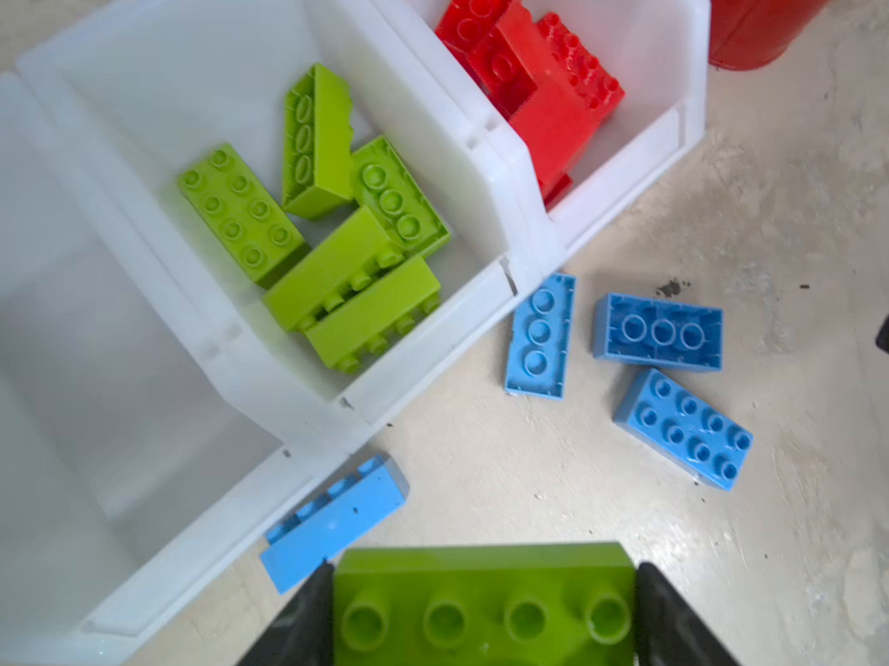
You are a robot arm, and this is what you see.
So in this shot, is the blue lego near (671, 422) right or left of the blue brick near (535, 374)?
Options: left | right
right
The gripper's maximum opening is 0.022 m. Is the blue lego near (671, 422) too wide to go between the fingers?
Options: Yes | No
Yes
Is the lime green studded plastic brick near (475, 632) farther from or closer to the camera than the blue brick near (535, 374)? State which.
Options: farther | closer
closer
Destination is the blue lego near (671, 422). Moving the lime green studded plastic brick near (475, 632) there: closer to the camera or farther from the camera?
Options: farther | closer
farther
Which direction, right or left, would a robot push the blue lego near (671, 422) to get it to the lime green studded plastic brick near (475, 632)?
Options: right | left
left
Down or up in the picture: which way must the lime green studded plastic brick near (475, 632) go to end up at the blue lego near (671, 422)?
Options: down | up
up
